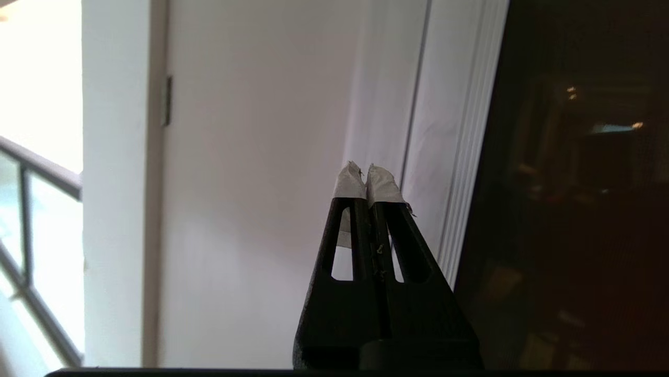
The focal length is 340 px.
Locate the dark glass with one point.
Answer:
(575, 184)

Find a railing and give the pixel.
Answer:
(31,220)

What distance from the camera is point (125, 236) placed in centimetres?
83.0

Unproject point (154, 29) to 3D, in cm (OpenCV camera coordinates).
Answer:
(-40.6, -36.0, 74.6)

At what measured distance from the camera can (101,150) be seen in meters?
0.875

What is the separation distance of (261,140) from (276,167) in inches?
2.18

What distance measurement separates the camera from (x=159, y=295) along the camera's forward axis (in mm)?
778

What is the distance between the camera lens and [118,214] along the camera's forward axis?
2.748 feet

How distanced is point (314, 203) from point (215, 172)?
24.3 centimetres

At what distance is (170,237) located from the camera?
0.736m

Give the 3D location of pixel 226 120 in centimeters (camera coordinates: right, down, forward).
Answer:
(-19.8, -12.7, 60.5)

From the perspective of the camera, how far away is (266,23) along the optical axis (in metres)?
0.537

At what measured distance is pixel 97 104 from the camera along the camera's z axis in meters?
0.894

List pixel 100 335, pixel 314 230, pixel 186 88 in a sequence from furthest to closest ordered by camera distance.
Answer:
pixel 100 335, pixel 186 88, pixel 314 230

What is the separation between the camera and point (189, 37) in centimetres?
66.5

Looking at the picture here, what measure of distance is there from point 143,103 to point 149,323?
515 mm

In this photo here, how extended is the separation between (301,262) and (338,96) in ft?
0.818

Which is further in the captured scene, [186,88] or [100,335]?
[100,335]

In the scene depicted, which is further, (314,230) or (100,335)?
(100,335)
